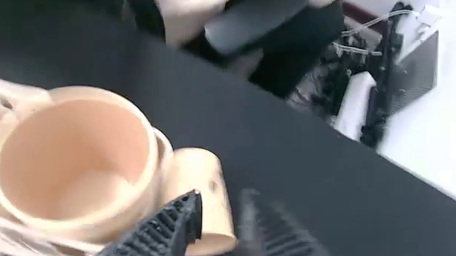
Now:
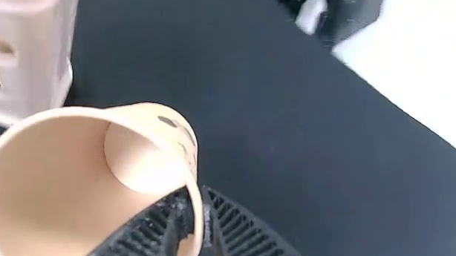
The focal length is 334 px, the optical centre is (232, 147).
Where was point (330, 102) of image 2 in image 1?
[392, 207]
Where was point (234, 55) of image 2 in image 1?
[287, 171]
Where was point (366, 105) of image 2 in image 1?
[431, 206]
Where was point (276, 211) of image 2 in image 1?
out of view
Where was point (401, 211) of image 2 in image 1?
out of view
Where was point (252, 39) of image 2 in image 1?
[304, 153]
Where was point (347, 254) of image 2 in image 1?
out of view
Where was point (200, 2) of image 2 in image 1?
[252, 125]
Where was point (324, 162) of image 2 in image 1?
out of view
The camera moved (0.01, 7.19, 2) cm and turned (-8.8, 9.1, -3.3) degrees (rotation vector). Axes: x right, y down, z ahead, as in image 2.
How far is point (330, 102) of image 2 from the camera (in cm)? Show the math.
Match in image 1: (392, 207)
Lens distortion: small
Without the rotation = (392, 207) rotated by (8.8, -9.1, 3.3) degrees = (327, 160)
Shift in y = 160 - 102 = 58 px
Pixels from centre = 160 - 147 = 13 px
Depth = (focal length * move down - pixels from centre * move ahead) / shift = (334 * 7.19 - 13 * 2) / 58 = (2401.46 - 26) / 58 = 2375.46 / 58 = 41.0 cm
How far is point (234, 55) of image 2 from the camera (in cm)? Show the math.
Match in image 1: (287, 171)
Lens distortion: small
Without the rotation = (287, 171) rotated by (8.8, -9.1, 3.3) degrees = (233, 121)
Shift in y = 121 - 55 = 66 px
Pixels from centre = 121 - 147 = -26 px
Depth = (focal length * move down - pixels from centre * move ahead) / shift = (334 * 7.19 - (-26) * 2) / 66 = (2401.46 - (-52)) / 66 = 2453.46 / 66 = 37.2 cm
